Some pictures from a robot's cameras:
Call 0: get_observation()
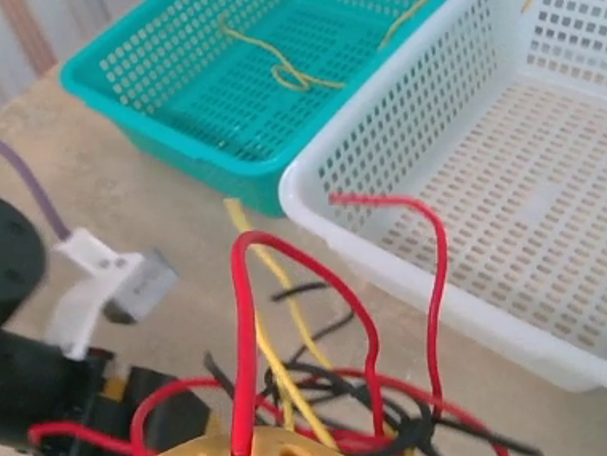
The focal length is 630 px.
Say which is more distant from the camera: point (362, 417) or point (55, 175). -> point (55, 175)
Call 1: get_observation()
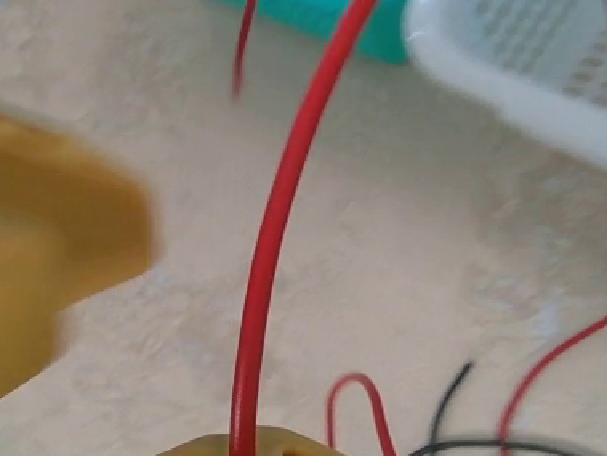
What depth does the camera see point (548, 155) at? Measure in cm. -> 34.2 cm
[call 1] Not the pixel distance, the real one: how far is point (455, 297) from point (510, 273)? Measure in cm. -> 2.9 cm
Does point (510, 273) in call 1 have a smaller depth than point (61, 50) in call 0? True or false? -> true
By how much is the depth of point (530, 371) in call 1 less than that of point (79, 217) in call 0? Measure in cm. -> 28.6 cm
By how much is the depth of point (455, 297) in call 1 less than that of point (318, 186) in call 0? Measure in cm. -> 13.3 cm
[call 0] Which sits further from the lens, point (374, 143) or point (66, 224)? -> point (66, 224)
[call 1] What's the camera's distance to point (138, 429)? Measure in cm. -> 36.1 cm
